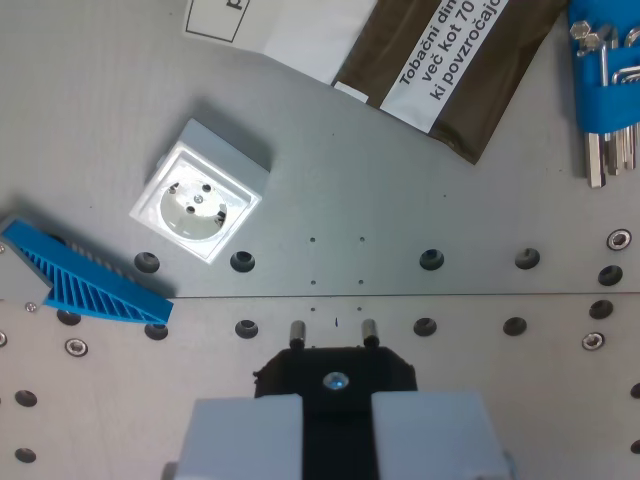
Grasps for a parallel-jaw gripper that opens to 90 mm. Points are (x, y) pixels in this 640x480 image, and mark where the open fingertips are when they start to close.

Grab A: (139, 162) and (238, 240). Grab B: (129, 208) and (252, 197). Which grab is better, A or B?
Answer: A

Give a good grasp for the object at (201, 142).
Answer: [[145, 151], [252, 224]]

